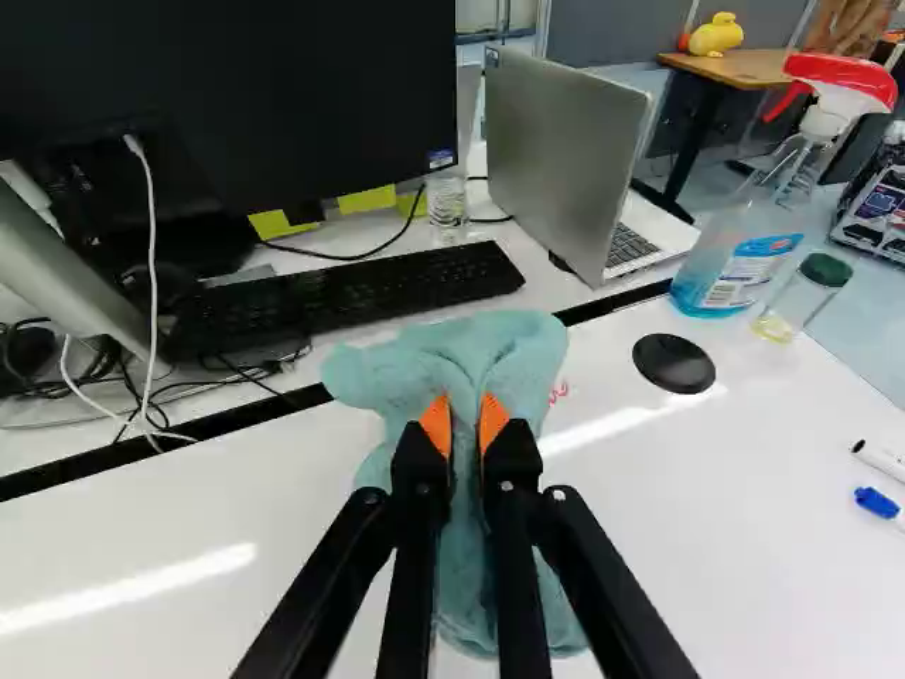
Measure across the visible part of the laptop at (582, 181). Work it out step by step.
Physical size ≈ 28.0 cm
Edges: (539, 60), (616, 276)
Size in pixels = √((616 − 539)² + (276 − 60)²) = 229 px
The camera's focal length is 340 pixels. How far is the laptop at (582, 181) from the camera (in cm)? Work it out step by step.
Distance = focal length × physical size ÷ size in pixels = 340 × 28.0 ÷ 229 = 41.6 cm
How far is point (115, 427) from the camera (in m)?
0.346
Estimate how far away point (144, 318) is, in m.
0.359
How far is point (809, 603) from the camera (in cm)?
24.8
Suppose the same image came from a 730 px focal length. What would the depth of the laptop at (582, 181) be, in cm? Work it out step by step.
Distance = focal length × physical size ÷ size in pixels = 730 × 28.0 ÷ 229 = 89.3 cm
